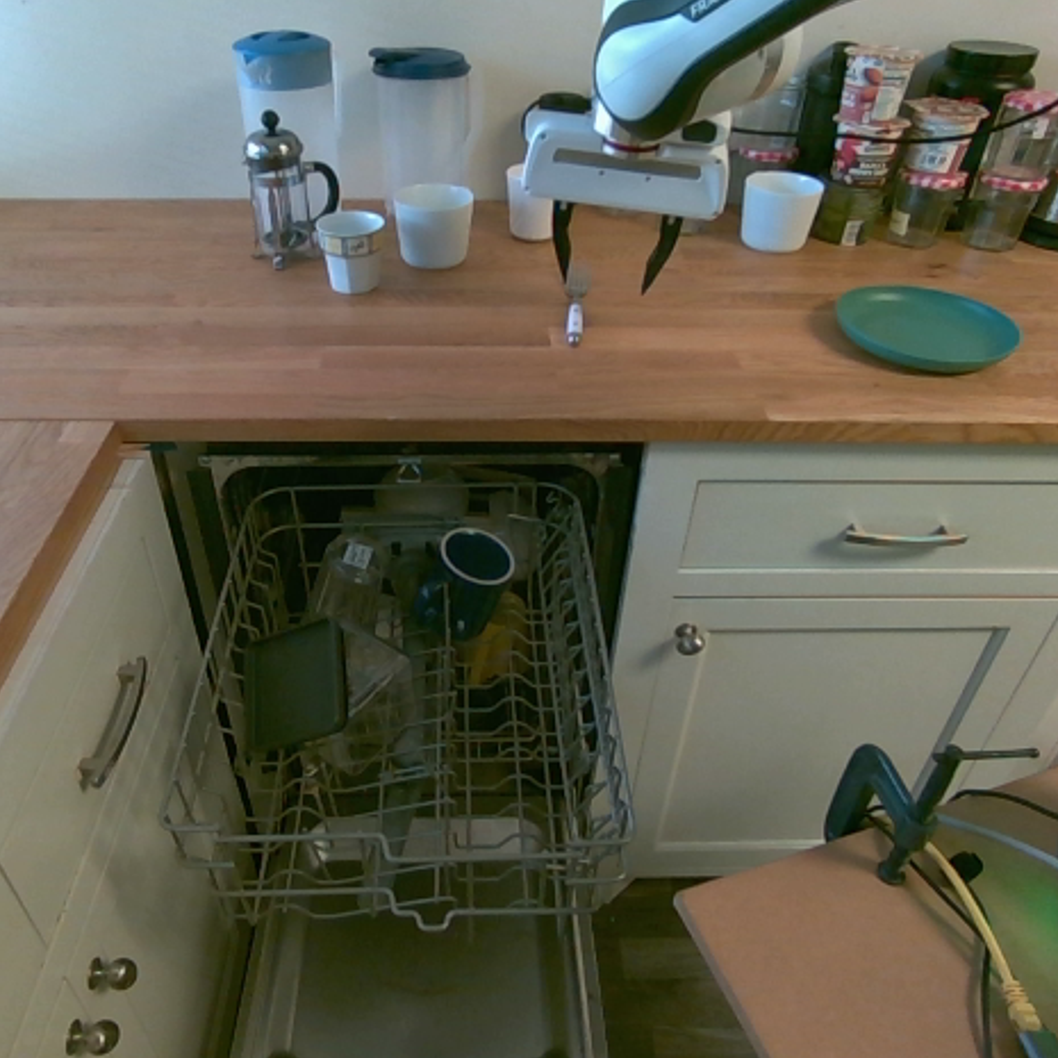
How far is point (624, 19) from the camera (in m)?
0.661
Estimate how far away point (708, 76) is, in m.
0.639
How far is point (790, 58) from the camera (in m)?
0.710
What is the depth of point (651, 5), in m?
0.644
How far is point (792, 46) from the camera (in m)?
0.705
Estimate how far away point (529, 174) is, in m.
0.888
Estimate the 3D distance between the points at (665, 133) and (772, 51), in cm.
10.5
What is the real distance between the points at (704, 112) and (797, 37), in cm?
9.8
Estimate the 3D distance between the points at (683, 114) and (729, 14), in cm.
8.1
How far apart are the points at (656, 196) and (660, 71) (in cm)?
23.0
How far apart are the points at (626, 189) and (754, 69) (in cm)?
19.7
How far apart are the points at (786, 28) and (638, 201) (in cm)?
29.4
